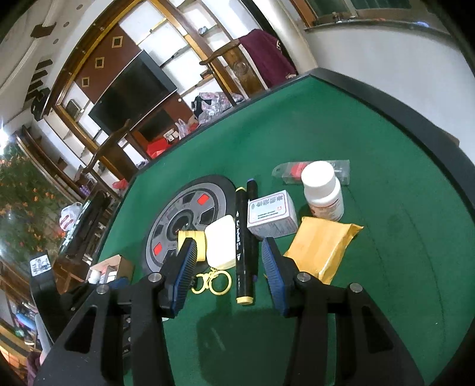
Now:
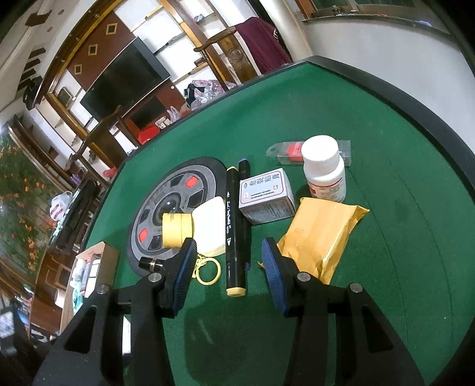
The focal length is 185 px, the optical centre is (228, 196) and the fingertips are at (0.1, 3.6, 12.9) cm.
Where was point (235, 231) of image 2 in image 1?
[244, 246]
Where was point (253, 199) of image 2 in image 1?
[259, 219]
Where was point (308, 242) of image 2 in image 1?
[307, 256]
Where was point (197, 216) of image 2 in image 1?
[209, 232]
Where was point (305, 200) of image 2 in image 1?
[306, 219]
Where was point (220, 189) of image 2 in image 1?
[230, 208]
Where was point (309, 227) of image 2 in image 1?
[309, 243]
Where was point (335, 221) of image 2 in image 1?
[331, 238]
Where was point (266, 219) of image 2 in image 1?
[272, 236]
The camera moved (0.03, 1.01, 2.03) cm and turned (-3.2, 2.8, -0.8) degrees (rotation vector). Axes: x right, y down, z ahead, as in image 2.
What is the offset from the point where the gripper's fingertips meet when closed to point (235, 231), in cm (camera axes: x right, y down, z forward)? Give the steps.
Match in image 1: (244, 246)
Lens distortion: small
Corrected for the turn = (244, 246) rotated by (3.2, -2.8, 0.8) degrees = (234, 235)
Shift in y = 235 − 231 = 4 px, too small to triangulate
Depth ≈ 16.0 cm
Right of the camera = (x − centre x) × depth / focal length = (235 − 228) × 16.0 / 185 = 0.6 cm
Down from the camera = (y − centre y) × depth / focal length = (231 − 196) × 16.0 / 185 = 3.0 cm
From the fingertips = (right, down, depth) − fingertips = (0.6, 3.0, 16.0) − (0.1, 3.6, 12.9) = (0.5, -0.6, 3.1) cm
Would the fingertips close on that exact spot? no
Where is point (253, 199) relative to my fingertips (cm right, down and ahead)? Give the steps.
Match in image 1: (259, 219)
Lens distortion: small
Corrected for the turn = (259, 219) rotated by (3.2, -2.8, 0.8) degrees = (249, 209)
Shift in y = 209 − 199 = 10 px
Pixels from centre = 209 − 196 = 13 px
Depth = (focal length × move down − pixels from centre × move ahead) / shift = (185 × 1.01 − 13 × 2.03) / 10 = (186.85 − 26.39) / 10 = 160.46 / 10 = 16.0 cm
Right of the camera = (x − centre x) × depth / focal length = (253 − 228) × 16.0 / 185 = 2.2 cm
Down from the camera = (y − centre y) × depth / focal length = (199 − 196) × 16.0 / 185 = 0.3 cm
From the fingertips = (right, down, depth) − fingertips = (2.2, 0.3, 16.0) − (0.1, 3.6, 12.9) = (2.1, -3.3, 3.1) cm
Would the fingertips close on that exact spot? no
